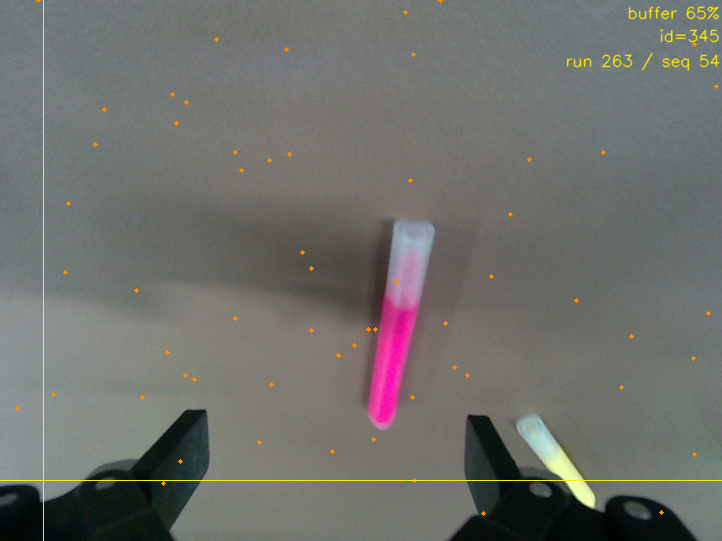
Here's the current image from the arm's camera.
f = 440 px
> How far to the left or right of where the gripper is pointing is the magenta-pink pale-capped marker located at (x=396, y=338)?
Right by 0.025 m.
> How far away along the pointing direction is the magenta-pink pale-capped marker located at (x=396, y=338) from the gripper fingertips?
About 0.040 m.
